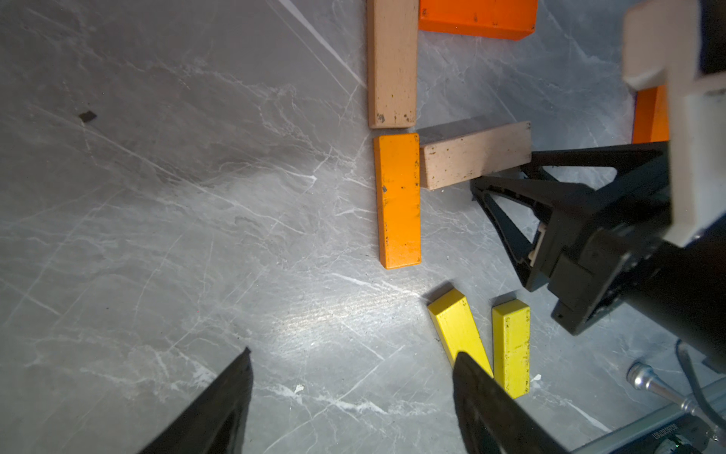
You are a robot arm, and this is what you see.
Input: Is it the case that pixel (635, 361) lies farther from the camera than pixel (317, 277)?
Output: Yep
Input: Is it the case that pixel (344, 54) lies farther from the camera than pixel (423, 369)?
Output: Nope
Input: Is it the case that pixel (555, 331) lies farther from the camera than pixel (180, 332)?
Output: Yep
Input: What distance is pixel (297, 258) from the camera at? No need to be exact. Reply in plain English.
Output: Pixel (297, 258) appears at a camera distance of 179 millimetres.
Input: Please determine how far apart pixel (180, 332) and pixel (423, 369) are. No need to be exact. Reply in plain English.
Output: From pixel (180, 332) to pixel (423, 369) it is 194 millimetres.
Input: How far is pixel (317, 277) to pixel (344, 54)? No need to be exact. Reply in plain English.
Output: Going straight from pixel (317, 277) to pixel (344, 54) covers 141 millimetres.
